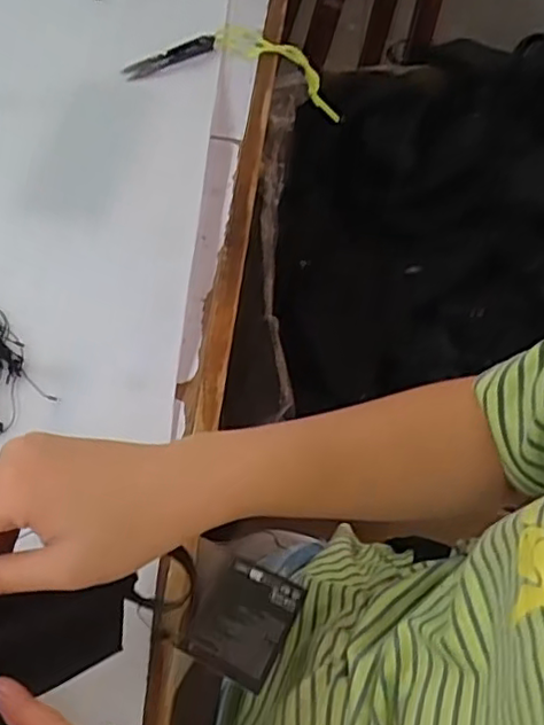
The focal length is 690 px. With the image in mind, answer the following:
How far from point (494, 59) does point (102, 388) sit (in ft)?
2.529

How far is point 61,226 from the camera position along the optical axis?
22.21 inches

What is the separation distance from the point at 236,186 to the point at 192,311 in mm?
145

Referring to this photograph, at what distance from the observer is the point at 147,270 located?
1.849ft

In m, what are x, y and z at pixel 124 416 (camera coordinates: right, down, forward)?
(-0.113, 0.043, 0.501)

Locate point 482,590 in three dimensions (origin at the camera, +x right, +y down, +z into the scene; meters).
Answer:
(0.089, 0.104, 0.316)

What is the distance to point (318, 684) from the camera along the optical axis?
36.0 centimetres

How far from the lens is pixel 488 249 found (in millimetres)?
956

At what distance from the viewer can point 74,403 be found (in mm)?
496

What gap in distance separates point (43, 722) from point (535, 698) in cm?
18.4

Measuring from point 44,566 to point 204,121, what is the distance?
49.4 centimetres

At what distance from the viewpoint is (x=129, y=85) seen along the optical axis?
2.157ft

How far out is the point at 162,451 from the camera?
1.045 feet

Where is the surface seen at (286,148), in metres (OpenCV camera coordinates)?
(0.004, -0.260, 0.948)

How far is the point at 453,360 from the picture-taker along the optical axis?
3.089 feet

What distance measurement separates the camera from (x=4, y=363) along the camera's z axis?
0.490m
